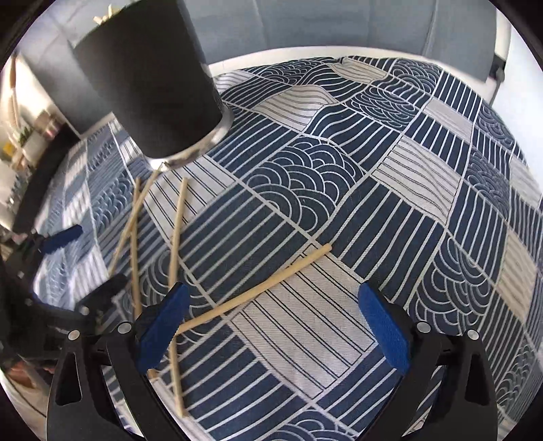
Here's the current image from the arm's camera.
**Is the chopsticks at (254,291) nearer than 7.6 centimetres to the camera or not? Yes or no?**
No.

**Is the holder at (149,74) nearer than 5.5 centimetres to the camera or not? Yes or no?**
No.

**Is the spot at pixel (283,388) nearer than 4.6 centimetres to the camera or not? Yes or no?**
No.

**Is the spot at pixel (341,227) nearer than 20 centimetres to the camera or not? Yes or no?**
Yes.

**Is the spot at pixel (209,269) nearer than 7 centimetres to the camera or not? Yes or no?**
No.

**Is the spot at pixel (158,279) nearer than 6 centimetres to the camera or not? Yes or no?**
No.

